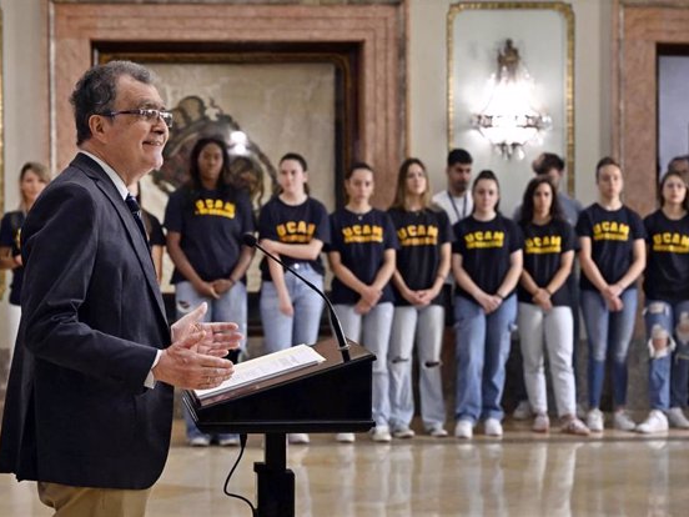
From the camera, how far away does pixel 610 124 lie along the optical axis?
384 inches

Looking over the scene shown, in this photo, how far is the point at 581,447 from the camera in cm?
811

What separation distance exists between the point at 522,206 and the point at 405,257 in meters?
0.92

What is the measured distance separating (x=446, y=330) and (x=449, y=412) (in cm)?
62

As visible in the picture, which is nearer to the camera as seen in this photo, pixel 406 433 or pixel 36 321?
pixel 36 321

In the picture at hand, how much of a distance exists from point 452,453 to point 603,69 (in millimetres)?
3349

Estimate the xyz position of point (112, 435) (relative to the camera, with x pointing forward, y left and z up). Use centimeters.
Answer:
(280, 47, -36)

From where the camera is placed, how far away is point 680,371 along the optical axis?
357 inches

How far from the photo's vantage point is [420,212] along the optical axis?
869cm

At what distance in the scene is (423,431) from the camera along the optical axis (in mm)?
8830

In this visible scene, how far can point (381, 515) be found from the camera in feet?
19.8

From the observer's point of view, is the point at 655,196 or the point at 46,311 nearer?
the point at 46,311

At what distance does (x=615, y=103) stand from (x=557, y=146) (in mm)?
526

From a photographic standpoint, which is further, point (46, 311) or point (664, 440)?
point (664, 440)

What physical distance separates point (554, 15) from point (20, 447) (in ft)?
24.8

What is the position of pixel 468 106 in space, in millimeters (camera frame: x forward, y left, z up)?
(9662, -879, 1073)

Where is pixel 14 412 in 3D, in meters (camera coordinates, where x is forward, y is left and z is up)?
(2.89, 0.70, -0.33)

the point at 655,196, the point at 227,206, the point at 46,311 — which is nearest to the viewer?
the point at 46,311

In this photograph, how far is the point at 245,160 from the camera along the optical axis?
9.88 meters

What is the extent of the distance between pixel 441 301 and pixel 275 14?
2.41m

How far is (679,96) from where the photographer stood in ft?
46.0

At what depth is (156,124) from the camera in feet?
9.54

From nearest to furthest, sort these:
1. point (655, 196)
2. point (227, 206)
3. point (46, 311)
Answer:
point (46, 311), point (227, 206), point (655, 196)
